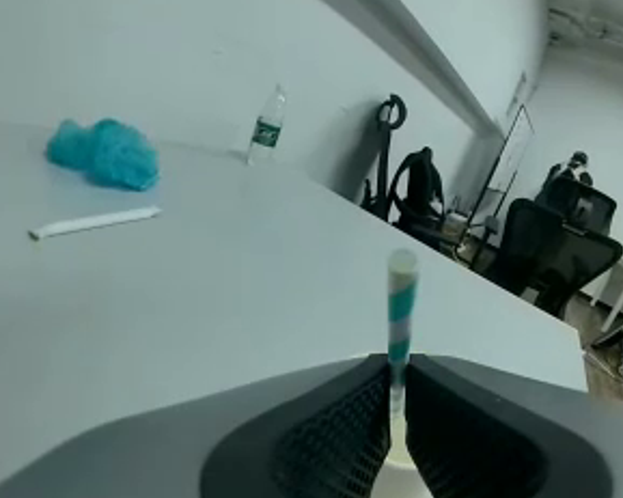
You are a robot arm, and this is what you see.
1. Tell me which of pixel (158, 346) and pixel (546, 173) sits nearer to the lens.
A) pixel (158, 346)
B) pixel (546, 173)
A
2. How much distance lies between pixel (417, 54) and pixel (169, 78), point to point?
A) 7.9 feet
B) 4.5 feet
C) 14.1 feet
B
3. Which object, pixel (589, 160) or pixel (220, 7), has more distance to the camera?
A) pixel (589, 160)
B) pixel (220, 7)
A
4. Where along the depth axis is pixel (464, 87), counting from the camera?
A) 6.4 feet
B) 3.3 feet
A
5. What is the distance between the camera and pixel (417, 54)?
A) 18.0 feet
B) 5.1 feet
C) 33.9 feet
D) 9.5 feet
B
6. Work out how far pixel (589, 160) is from pixel (464, 87).
A) 8.5 feet
B) 4.1 feet
A
7. What distance is pixel (169, 78) from the camera at?
A) 4.9 feet
B) 2.7 feet
C) 1.5 feet
B
